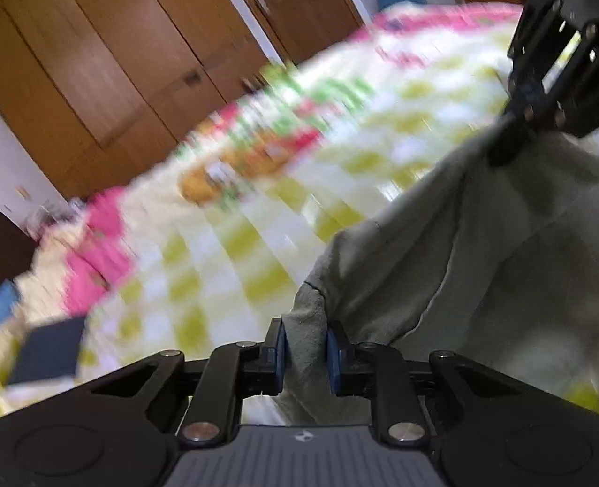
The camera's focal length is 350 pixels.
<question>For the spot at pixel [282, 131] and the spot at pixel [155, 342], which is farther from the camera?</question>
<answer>The spot at pixel [282, 131].</answer>
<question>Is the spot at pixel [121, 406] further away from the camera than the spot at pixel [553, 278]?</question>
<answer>Nope.</answer>
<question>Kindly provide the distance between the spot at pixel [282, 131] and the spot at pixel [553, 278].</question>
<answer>Approx. 63.8 centimetres.</answer>
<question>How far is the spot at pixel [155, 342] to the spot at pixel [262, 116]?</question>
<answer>Approx. 74.5 centimetres.</answer>
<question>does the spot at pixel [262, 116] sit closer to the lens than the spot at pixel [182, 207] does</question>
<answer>Nope.</answer>
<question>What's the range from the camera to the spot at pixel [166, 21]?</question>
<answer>Approx. 173.5 centimetres.</answer>
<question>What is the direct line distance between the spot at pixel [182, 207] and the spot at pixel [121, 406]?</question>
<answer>Approx. 75.8 centimetres.</answer>
